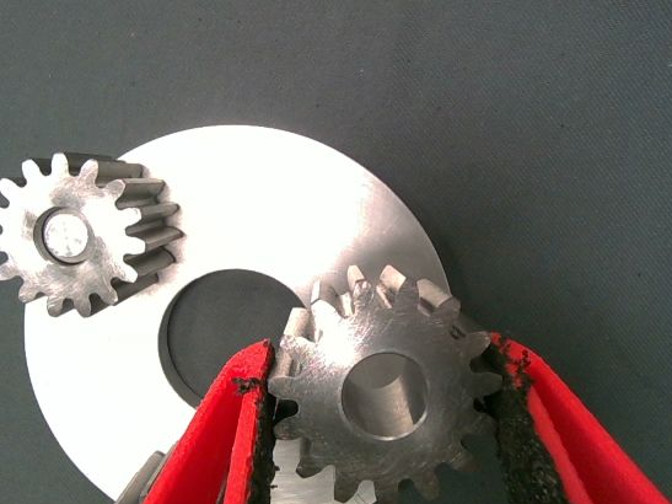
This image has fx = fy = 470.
Q: what's the real distance the surface at (x=484, y=371) to the surface at (x=211, y=365)
1. 10.2 centimetres
2. 7.2 centimetres
3. 14.5 centimetres
A: 1.
Q: From the surface at (x=480, y=362), how far is the surface at (x=220, y=121)?
1. 20.8 centimetres
2. 79.9 centimetres
3. 10.6 centimetres
4. 40.7 centimetres
A: 3.
Q: Is the surface at (x=484, y=371) in excess of 5.2 centimetres from the lens?
1. Yes
2. No
A: 1.
Q: Tell me the distance between the surface at (x=582, y=31) and the surface at (x=378, y=232).
1. 8.9 centimetres
2. 27.4 centimetres
3. 15.7 centimetres
A: 1.
Q: Is the surface at (x=420, y=380) out past 6.3 centimetres from the camera?
1. Yes
2. No
A: 1.
Q: Between the surface at (x=480, y=362) and the surface at (x=582, y=31), which is nearer the lens?
1. the surface at (x=480, y=362)
2. the surface at (x=582, y=31)
A: 1.
